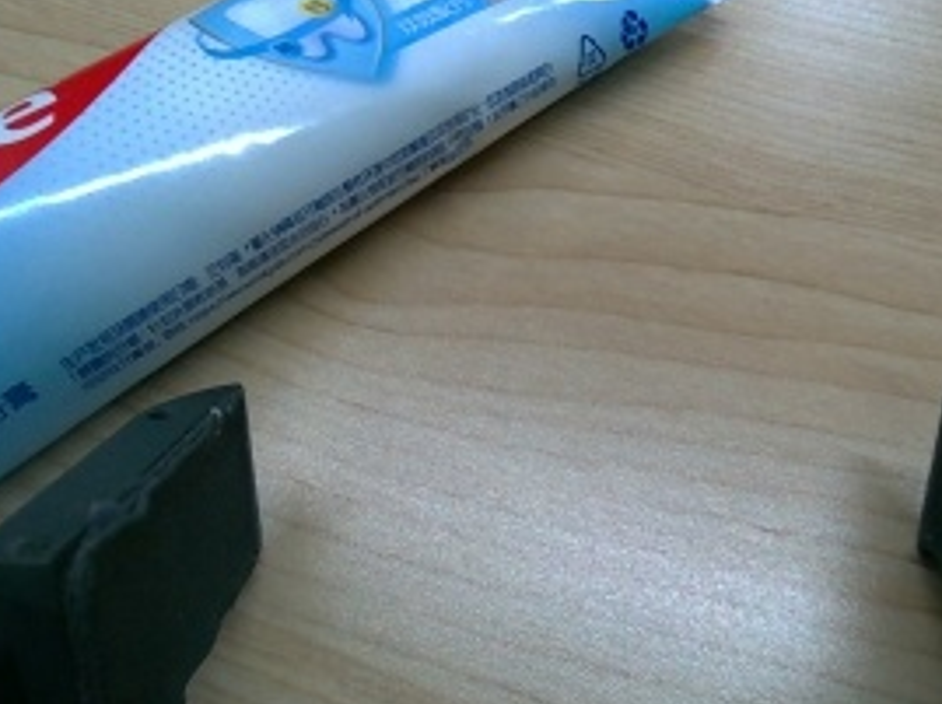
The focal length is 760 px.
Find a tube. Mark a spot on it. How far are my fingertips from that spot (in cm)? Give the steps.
Where the fingertips would meet: pixel (580, 418), depth ≈ 11.2 cm
Tube: pixel (134, 183), depth ≈ 9.6 cm
Forward = object depth - fingertip depth = 9.6 - 11.2 = -1.6 cm
Right of the fingertips ≈ -5.8 cm
Down from the fingertips ≈ -3.1 cm
Total distance = √(forward² + right² + down²) = √((-1.6)² + (-5.8)² + (-3.1)²) = 6.8 cm
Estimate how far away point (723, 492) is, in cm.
10.5
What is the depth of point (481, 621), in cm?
9.8
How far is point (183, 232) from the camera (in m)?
0.098
